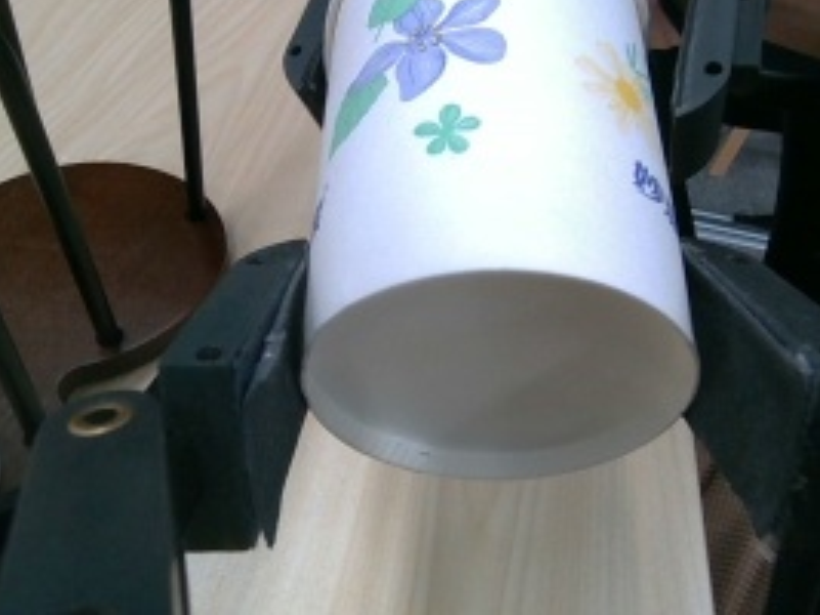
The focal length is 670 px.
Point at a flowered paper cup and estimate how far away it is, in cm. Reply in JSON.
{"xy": [502, 364], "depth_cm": 7.6}
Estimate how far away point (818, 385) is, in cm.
6.2
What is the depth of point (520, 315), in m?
0.070
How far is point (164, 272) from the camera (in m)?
0.243
